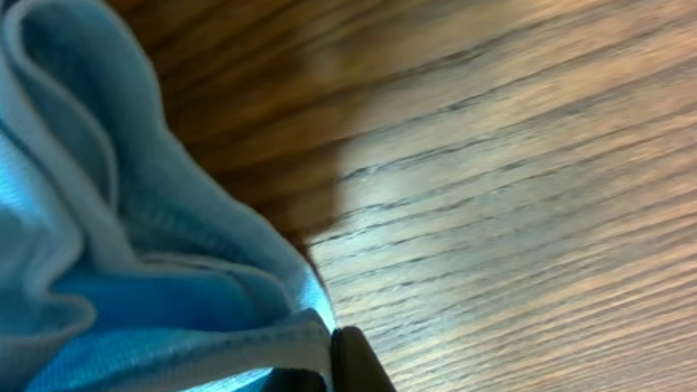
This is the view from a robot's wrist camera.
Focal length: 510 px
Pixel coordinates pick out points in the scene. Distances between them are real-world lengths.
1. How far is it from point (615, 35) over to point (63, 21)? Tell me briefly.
My estimate is 9.0 cm.
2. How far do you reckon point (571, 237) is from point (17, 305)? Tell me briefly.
They're about 11.1 cm apart.
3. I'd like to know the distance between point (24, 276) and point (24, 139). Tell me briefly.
Straight line: 2.4 cm.
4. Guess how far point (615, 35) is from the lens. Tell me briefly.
The depth is 8.6 cm.
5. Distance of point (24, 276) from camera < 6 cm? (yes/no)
No
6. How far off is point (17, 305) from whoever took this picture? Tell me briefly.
Roughly 8.5 cm from the viewpoint.
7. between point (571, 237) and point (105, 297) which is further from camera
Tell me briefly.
My answer is point (571, 237).
